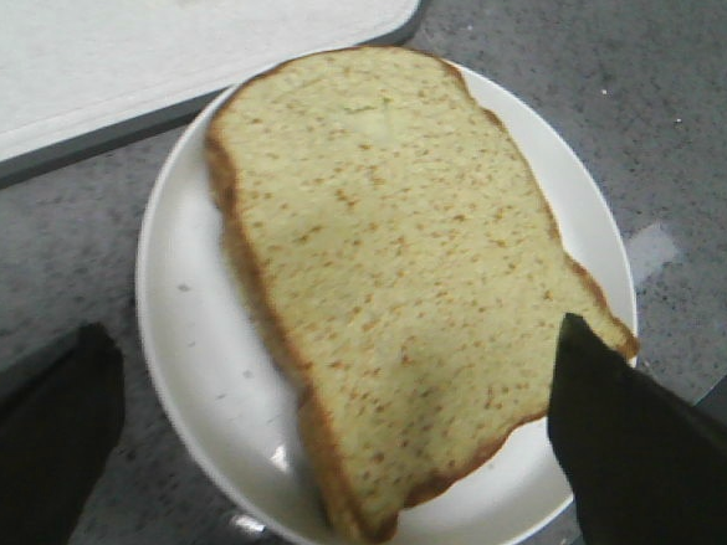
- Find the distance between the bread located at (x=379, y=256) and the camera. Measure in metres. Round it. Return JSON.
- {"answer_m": 0.19}
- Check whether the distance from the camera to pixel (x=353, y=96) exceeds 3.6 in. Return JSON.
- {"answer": true}
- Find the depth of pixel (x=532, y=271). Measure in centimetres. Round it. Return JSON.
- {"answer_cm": 21}
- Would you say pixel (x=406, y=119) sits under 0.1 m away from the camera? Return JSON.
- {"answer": false}
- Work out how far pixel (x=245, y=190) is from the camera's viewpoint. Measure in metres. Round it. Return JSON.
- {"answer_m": 0.18}
